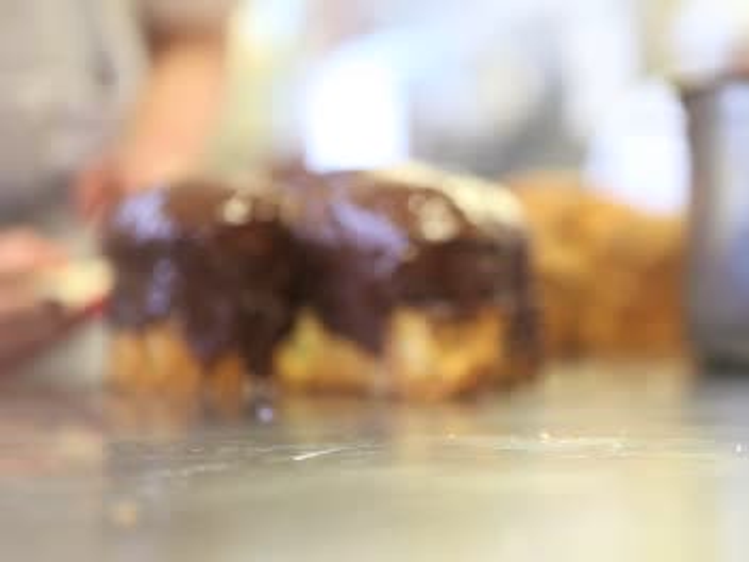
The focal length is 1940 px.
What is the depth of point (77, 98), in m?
1.249
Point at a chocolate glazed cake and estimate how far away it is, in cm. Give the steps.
Pixel: (409, 286)
Endpoints: (301, 256), (535, 318)
Span in the image = √((535 − 301)² + (318 − 256)²) = 242 px
Real span ≈ 13.0 cm
Depth = focal length × real span / span in the image = 1940 × 13.0 / 242 = 104.2 cm
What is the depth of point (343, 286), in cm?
104.9
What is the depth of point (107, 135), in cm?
129.2
